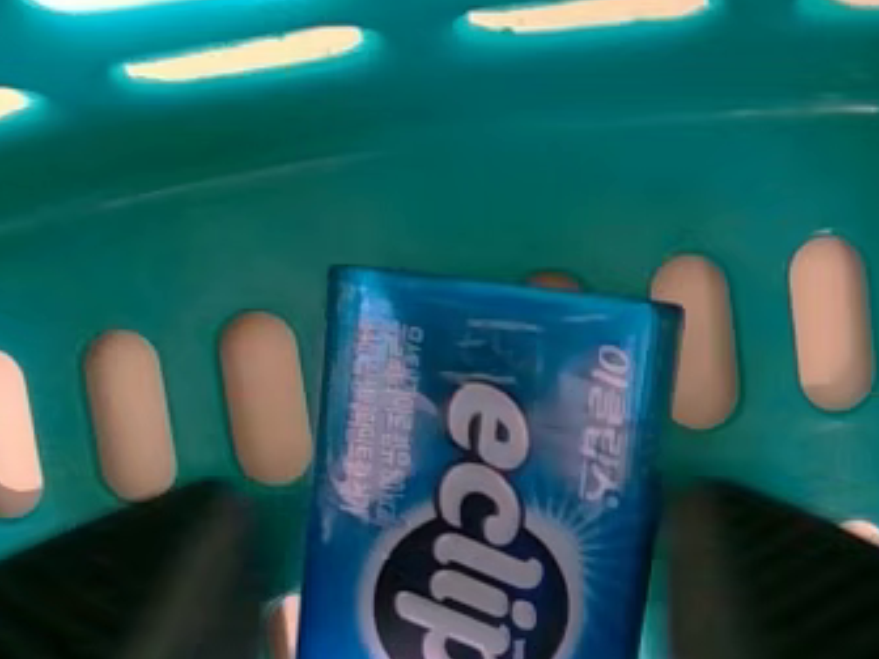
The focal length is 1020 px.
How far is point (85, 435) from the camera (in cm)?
13.4
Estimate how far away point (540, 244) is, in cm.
13.1
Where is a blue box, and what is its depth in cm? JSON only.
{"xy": [493, 414], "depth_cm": 11.2}
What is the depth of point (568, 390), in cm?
11.2
